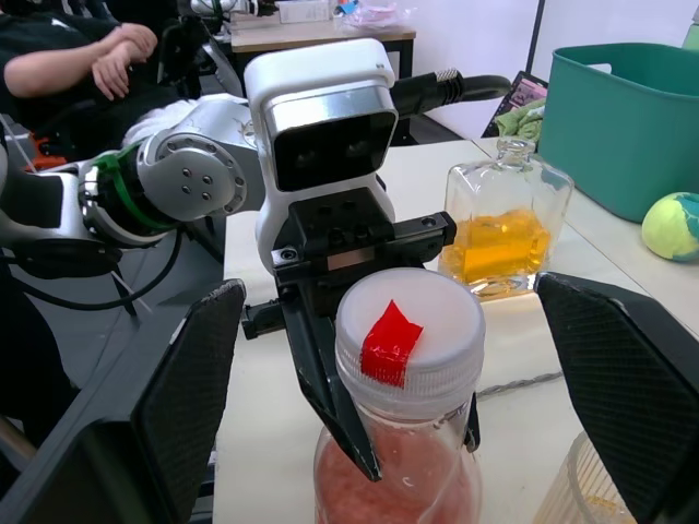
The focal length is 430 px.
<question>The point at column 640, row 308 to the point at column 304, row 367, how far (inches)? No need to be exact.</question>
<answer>4 inches.</answer>
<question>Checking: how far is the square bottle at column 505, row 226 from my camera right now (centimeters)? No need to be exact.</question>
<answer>36 centimeters.</answer>
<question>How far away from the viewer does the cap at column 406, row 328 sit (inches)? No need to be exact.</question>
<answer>4 inches.</answer>
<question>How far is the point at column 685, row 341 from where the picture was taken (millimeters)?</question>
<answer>64 millimeters.</answer>
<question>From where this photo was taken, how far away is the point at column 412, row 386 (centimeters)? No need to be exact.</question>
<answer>10 centimeters.</answer>
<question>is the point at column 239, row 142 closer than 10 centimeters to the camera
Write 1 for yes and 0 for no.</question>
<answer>0</answer>
